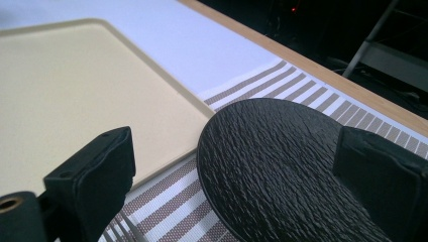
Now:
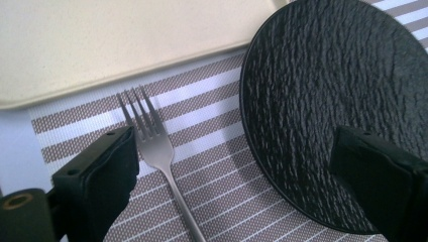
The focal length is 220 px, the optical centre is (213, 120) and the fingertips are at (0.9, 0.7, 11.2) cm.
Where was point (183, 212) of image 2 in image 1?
out of view
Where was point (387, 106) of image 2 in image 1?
[320, 155]
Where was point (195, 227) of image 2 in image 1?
out of view
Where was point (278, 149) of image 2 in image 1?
[251, 220]
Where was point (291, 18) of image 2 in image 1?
[221, 121]
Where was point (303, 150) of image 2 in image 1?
[274, 214]
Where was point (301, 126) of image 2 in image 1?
[263, 194]
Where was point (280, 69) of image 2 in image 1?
[227, 157]
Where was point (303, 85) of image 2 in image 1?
[250, 162]
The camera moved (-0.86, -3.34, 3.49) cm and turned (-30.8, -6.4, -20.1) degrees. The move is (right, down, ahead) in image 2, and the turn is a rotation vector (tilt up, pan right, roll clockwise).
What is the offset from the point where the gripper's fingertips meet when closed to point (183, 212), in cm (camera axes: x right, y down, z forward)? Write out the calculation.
Match in image 1: out of view, so can't triangulate
Depth ≈ 16.4 cm
Right of the camera = (x - centre x) × depth / focal length = (183 - 213) × 16.4 / 220 = -2.2 cm
Down from the camera = (y - centre y) × depth / focal length = (212 - 120) × 16.4 / 220 = 6.9 cm
Offset = (right, down, depth) - fingertips = (-2.2, 6.9, 16.4) - (0.9, 0.7, 11.2) = (-3.1, 6.2, 5.2) cm
Between the fingers? no
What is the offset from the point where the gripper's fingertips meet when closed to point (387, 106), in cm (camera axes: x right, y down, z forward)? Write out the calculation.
Match in image 1: (320, 155)
Lens distortion: small
With the camera's turn undone = (320, 155) rotated by (30.8, 6.4, 20.1) degrees = (355, 77)
Disparity in x = 355 - 387 = -32 px
Pixels from centre = 355 - 213 = 142 px
Depth = (focal length × move right - pixels from centre × move ahead) / disparity = (220 × (-0.86) - 142 × 3.49) / (-32) = (-189.2 - 495.58) / (-32) = -684.78 / (-32) = 21.4 cm
Right of the camera ≈ 17.1 cm
Down from the camera ≈ -1.4 cm
Offset = (right, down, depth) - fingertips = (17.1, -1.4, 21.4) - (0.9, 0.7, 11.2) = (16.2, -2.1, 10.2) cm
Between the fingers? no
